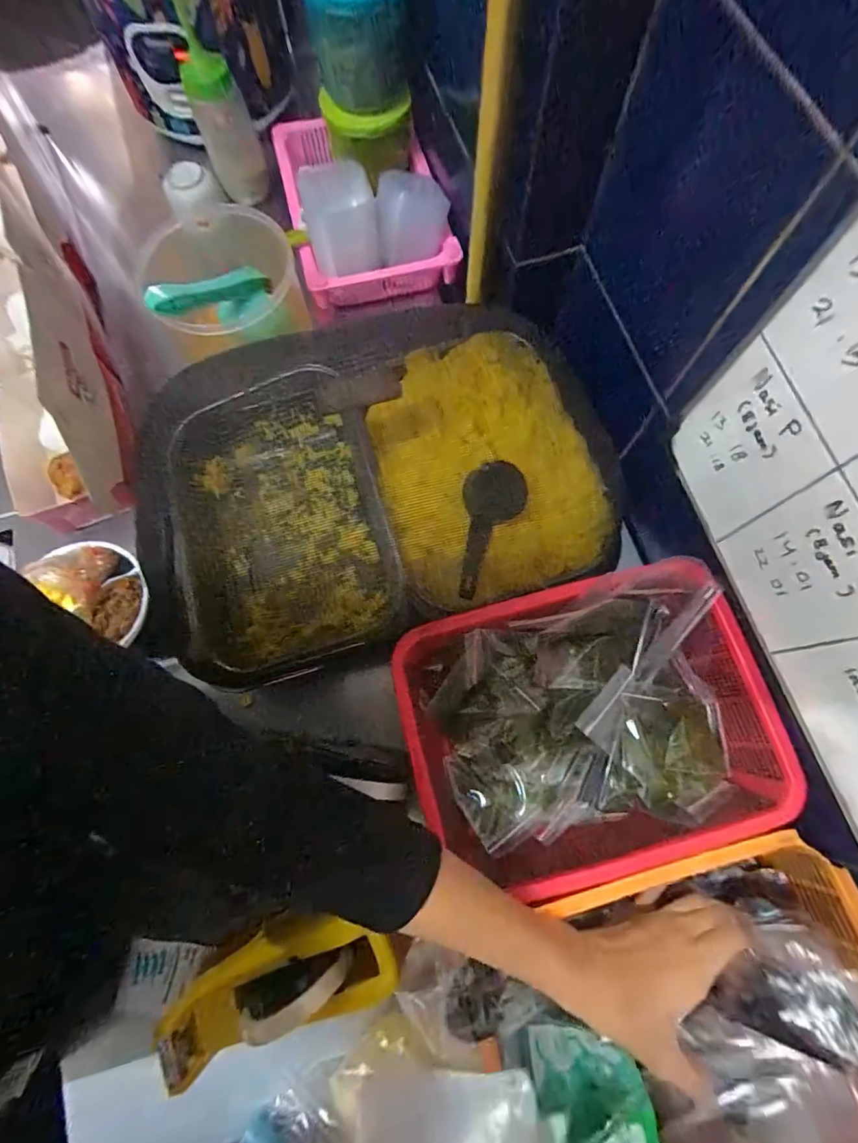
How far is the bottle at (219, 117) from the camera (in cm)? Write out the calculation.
Opposite edges: (196, 47), (254, 206)
Real span ≈ 23.8 cm
Apparent span = √((254 − 196)² + (206 − 47)²) = 169 px
Focal length ≈ 470 px
Depth = focal length × real span ÷ apparent span = 470 × 23.8 ÷ 169 = 66.2 cm
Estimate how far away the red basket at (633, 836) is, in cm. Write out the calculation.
Opposite edges: (413, 784), (762, 674)
Real span ≈ 33.0 cm
Apparent span = √((762 − 413)² + (784 − 674)²) = 366 px
Depth = focal length × real span ÷ apparent span = 470 × 33.0 ÷ 366 = 42.4 cm
